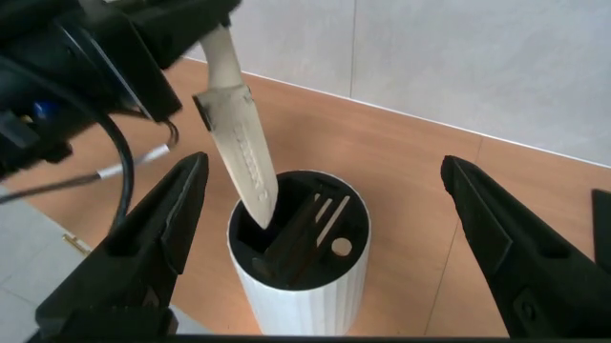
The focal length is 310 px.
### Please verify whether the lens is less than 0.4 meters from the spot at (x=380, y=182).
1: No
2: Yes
1

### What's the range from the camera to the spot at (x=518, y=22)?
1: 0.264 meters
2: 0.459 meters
2

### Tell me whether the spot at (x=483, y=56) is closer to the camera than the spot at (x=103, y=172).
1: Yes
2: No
1

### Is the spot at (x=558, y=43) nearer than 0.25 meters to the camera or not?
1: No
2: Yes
1

